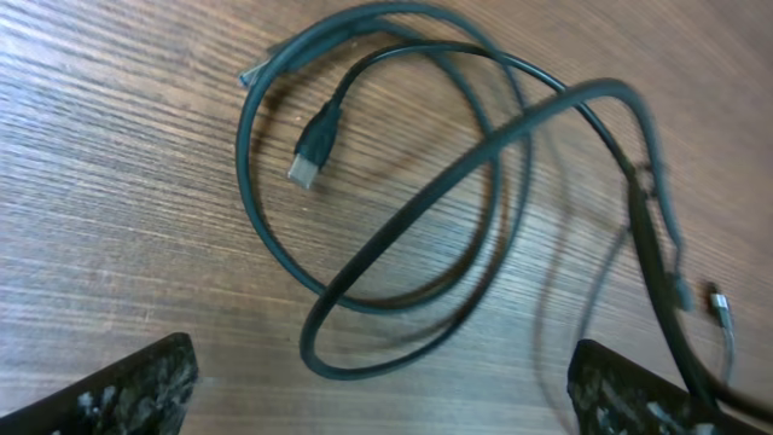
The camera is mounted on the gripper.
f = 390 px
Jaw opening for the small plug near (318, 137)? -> 1.1 cm
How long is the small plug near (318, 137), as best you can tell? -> 2.9 cm
